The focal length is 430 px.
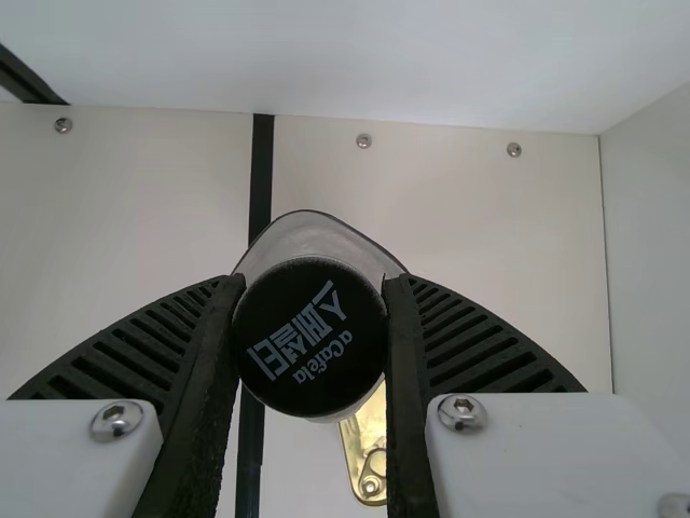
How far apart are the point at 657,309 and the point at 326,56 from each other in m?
0.32

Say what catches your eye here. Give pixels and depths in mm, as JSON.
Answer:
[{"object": "black cap", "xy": [309, 335], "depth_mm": 98}]

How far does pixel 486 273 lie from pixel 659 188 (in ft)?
0.48

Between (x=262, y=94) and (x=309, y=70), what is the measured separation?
0.05 metres

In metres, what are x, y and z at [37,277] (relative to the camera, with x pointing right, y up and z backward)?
(-0.248, -0.016, -0.337)

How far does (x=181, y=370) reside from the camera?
80 mm

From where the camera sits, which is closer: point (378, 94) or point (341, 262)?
point (341, 262)

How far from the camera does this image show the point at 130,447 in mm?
58

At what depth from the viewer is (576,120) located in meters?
0.37

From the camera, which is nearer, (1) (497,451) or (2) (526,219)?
(1) (497,451)

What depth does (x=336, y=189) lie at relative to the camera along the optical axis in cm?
36.9

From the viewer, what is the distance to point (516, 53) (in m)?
0.28

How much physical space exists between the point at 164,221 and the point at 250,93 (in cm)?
12.7

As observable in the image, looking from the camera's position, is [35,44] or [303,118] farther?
[303,118]

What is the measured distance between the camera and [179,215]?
353 mm

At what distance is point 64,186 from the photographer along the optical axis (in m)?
0.35

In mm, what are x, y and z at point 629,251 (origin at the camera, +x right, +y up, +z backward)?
(242, 6, -358)

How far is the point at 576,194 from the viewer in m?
0.39
